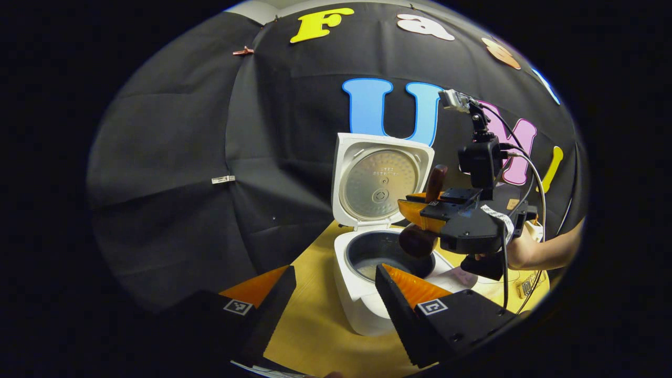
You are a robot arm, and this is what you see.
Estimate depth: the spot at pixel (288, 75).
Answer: 46.9 centimeters.
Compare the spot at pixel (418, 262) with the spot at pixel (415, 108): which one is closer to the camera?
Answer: The spot at pixel (418, 262).
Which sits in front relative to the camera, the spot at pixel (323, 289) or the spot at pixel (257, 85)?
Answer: The spot at pixel (323, 289).
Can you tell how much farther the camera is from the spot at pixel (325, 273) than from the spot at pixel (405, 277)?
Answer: 31.1 centimeters.
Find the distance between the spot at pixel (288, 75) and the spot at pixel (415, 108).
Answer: 47.7 centimeters.
